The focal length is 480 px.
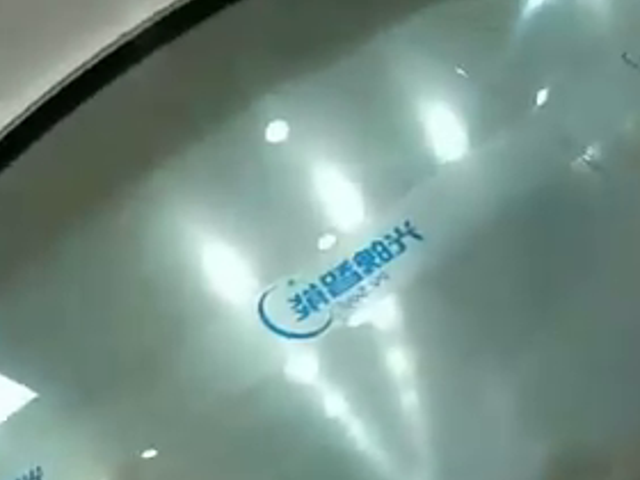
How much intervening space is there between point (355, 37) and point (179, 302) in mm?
653

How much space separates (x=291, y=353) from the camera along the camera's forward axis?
0.60 m

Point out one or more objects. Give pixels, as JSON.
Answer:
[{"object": "glass wall", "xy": [417, 357]}]

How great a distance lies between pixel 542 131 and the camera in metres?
0.70

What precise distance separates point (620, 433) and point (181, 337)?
1.940 feet

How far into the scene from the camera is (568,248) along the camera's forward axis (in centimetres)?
58.9

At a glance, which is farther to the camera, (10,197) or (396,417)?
(10,197)

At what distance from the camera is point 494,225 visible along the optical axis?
635 millimetres

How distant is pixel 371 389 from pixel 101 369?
0.40 m

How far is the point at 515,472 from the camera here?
458mm

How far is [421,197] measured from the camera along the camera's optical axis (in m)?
0.69

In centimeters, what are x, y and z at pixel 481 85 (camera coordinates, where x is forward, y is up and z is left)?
(78.9, 27.3, -28.8)

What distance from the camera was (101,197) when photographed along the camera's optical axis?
2.897ft

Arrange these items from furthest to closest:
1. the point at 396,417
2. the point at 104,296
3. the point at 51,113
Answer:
the point at 51,113
the point at 104,296
the point at 396,417

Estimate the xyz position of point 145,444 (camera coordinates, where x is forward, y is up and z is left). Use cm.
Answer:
(56.9, -27.0, 22.6)

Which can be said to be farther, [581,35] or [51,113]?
[51,113]

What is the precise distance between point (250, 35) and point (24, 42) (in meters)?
0.66

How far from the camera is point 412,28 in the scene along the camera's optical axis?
3.056 feet
